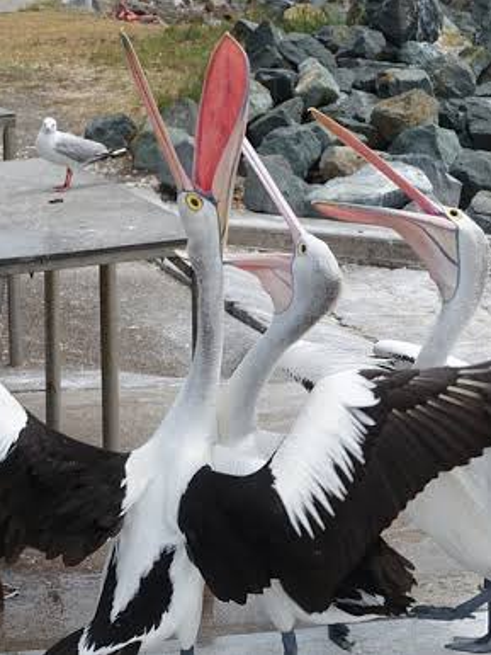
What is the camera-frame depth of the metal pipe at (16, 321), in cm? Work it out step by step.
Edges: (13, 274), (16, 367)
Physical size across the line of sight ~ 37.7 cm
Apparent size = sqrt((16 - 13)**2 + (367 - 274)**2) = 93 px
Focal length ~ 1720 px
Depth = focal length * physical size / apparent size = 1720 * 37.7 / 93 = 697.2 cm
